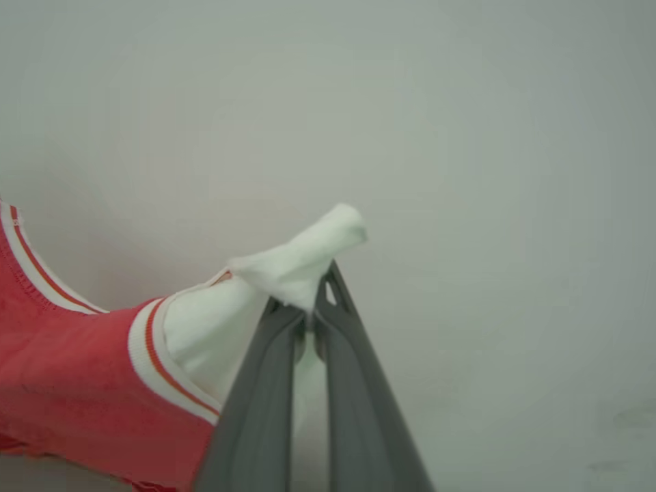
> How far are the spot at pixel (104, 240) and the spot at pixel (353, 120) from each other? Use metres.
About 0.286 m
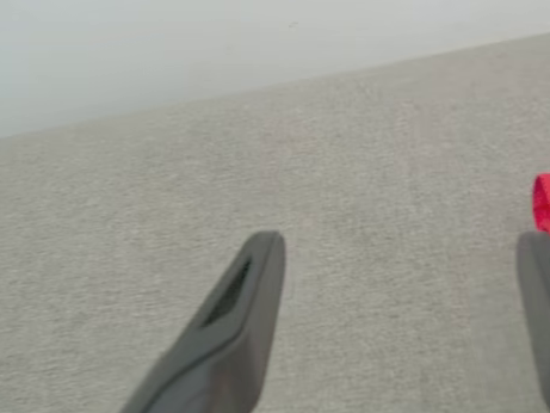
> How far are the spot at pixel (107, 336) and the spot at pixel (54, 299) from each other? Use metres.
About 0.048 m
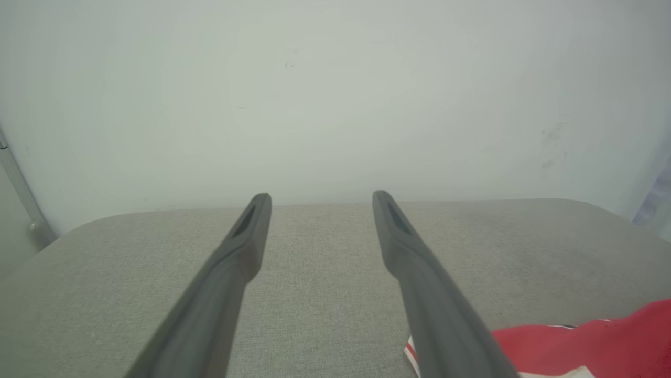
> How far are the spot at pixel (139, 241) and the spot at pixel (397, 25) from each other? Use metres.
About 0.639 m
